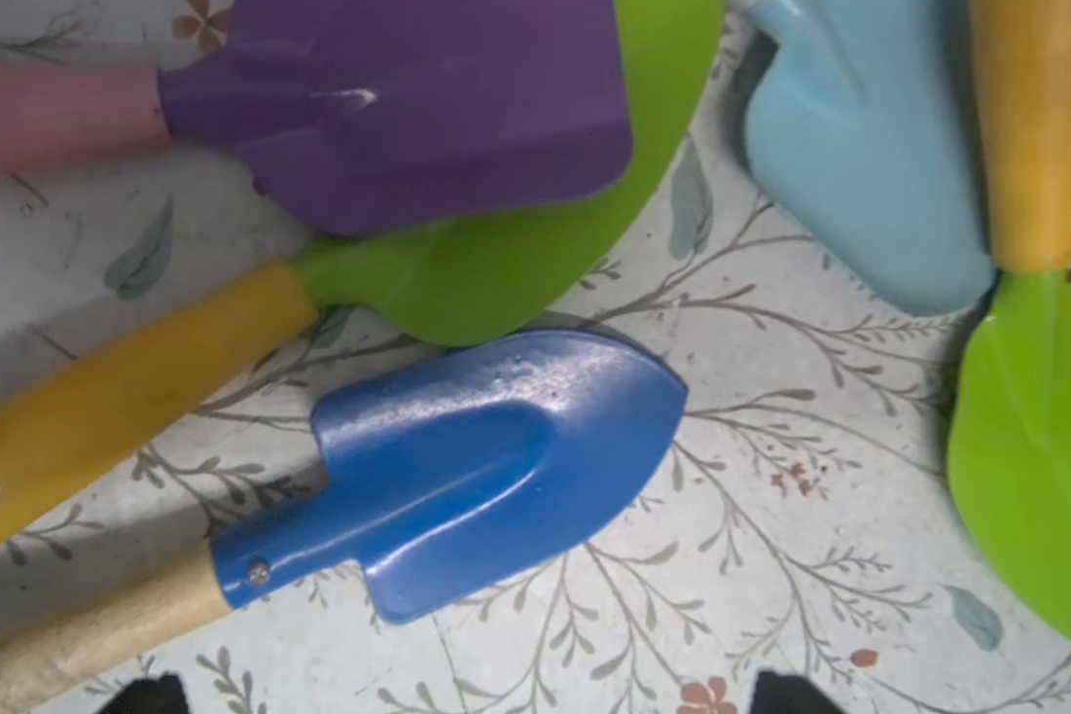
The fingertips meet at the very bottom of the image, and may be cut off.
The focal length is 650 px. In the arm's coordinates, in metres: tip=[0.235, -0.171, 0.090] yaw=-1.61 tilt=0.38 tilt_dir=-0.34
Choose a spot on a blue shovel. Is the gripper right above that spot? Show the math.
Blue shovel: at (489, 451)
Where the gripper would land: (425, 525)
Offset right in the image ≈ 0.016 m
Offset up in the image ≈ 0.017 m
Image right, in the arm's axes = (cos(yaw), sin(yaw)) = (cos(-1.61), sin(-1.61)) = (-0.039, -0.999)
Image up, in the arm's axes = (-sin(yaw), cos(yaw)) = (0.999, -0.039)
Move = offset right × image right + offset up × image up = 0.016 × (-0.039, -0.999) + 0.017 × (0.999, -0.039) = (0.016, -0.017) m
Goal = tip + move = (0.235, -0.171) + (0.016, -0.017) = (0.251, -0.188) m
Distance to move = √(0.016² + (-0.017)²) = 0.023 m
Lined up (within 0.02 m)? 0.023 ≥ 0.02, so no
